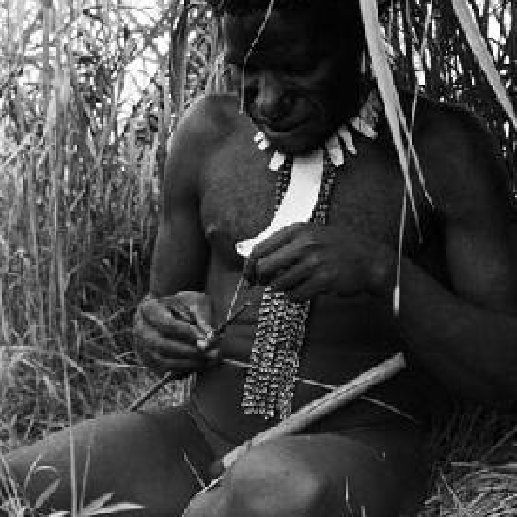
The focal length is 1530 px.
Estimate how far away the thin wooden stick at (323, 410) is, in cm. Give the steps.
Endpoints: (219, 466), (405, 359)
Real size ≈ 32.7 cm
Size in the image = sqrt((405 - 219)^2 + (466 - 359)^2) = 215 px
Distance = focal length * real size / size in the image = 1530 * 32.7 / 215 = 232.7 cm
